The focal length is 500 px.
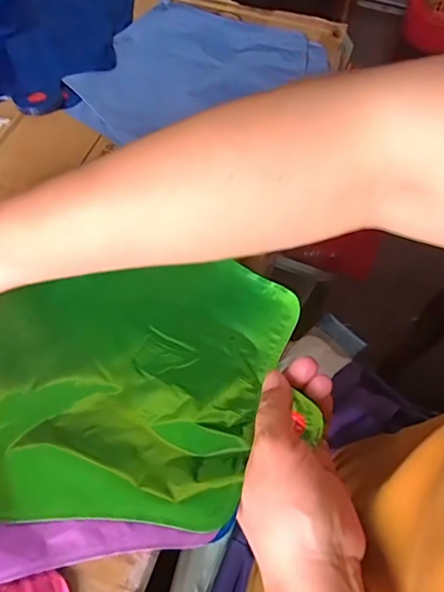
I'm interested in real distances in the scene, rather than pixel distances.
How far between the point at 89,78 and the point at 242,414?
1.126 feet

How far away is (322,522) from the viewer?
25.7cm

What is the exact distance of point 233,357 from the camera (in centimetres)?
33.3

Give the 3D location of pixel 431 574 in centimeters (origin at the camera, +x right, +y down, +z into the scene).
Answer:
(8.4, 11.1, 21.2)

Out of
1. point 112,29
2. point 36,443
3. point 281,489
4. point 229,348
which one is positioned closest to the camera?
point 281,489

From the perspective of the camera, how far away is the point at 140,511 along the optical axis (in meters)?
0.274

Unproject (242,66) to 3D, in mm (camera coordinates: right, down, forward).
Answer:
(19, -228, 483)

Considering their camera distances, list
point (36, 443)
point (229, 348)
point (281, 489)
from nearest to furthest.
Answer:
point (281, 489) < point (36, 443) < point (229, 348)

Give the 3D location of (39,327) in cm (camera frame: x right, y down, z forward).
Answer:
(-12.7, 2.1, 35.1)

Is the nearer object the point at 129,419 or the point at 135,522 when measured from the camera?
the point at 135,522

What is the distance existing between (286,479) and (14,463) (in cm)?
15.6

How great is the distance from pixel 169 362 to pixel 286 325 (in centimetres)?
8.1

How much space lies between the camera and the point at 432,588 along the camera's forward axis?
0.207 metres

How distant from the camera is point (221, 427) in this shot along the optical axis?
0.999ft

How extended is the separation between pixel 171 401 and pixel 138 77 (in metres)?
0.312

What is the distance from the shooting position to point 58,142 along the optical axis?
0.417 m

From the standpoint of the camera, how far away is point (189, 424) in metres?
0.304

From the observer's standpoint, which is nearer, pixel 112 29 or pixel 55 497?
pixel 55 497

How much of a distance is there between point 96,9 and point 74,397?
43.7cm

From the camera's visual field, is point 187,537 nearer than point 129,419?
Yes

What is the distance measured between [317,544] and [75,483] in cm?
13.3

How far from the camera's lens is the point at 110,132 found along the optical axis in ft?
1.403

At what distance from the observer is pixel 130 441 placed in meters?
0.297
